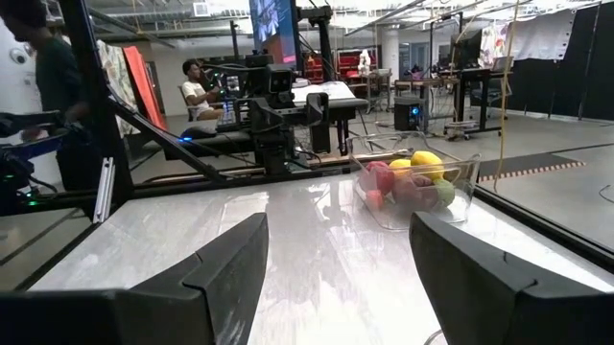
The spot at (88,58) and the spot at (396,36): distance? Give it in centimetres. Roughly is fine.

530

The spot at (430,254) and the spot at (365,55): distance? Give it in centimetres. Roughly is fine.

553

The spot at (548,191) and the spot at (591,38): distance? Give it in centimetres. Roughly is fine.

334

Which is the closer of the two, the spot at (396,36) or the spot at (88,58)?

spot at (88,58)

What's the camera's distance to the spot at (436,43)? Give it in centimetres. Roughly is fine.

519

Which object has the greater depth, the spot at (548,191) or the spot at (365,55)?

spot at (365,55)

What's the z-distance of the spot at (591,38) from the camera? Give it in centimetres. Roughly is fine.

452

Work out how far the spot at (430,254) is from the camera's viewpoint. Give it in centimetres. Roughly is fine.

9

